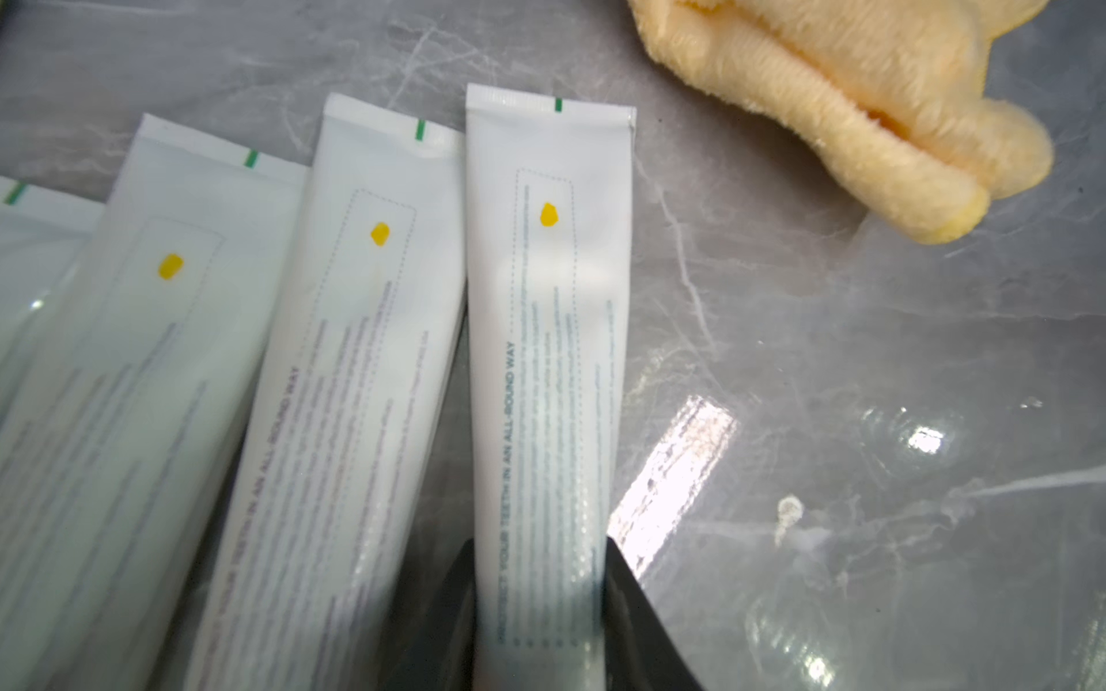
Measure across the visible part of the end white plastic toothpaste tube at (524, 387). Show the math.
Real size ≈ 4.0 cm
Edge pixels: (471, 387), (622, 387)
Apparent size = 622 − 471 = 151 px
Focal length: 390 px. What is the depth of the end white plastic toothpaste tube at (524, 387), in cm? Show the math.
Depth = focal length × real size / apparent size = 390 × 4.0 / 151 = 10.3 cm
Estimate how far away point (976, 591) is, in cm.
11.8
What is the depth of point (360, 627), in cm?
9.1
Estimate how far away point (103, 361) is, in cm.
9.5
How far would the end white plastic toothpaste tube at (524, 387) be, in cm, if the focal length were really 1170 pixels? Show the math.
Depth = focal length × real size / apparent size = 1170 × 4.0 / 151 = 31.0 cm
